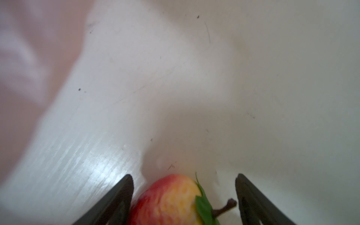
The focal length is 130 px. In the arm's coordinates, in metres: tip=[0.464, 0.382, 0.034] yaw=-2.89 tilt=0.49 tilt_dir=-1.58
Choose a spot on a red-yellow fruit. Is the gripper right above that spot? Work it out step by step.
Red-yellow fruit: pixel (171, 198)
Going straight down, the gripper lands at: (182, 181)
Offset right in the image ≈ -0.009 m
Offset up in the image ≈ -0.004 m
Image right, in the arm's axes = (cos(yaw), sin(yaw)) = (cos(-2.89), sin(-2.89)) = (-0.969, -0.249)
Image up, in the arm's axes = (-sin(yaw), cos(yaw)) = (0.249, -0.969)
Move = offset right * image right + offset up * image up = -0.009 * (-0.969, -0.249) + (-0.004) * (0.249, -0.969) = (0.008, 0.006) m
Target = tip + move = (0.464, 0.382) + (0.008, 0.006) = (0.472, 0.388) m
Distance to move = sqrt(0.008^2 + 0.006^2) = 0.010 m
Lined up (within 0.02 m)? 0.010 < 0.02, so yes
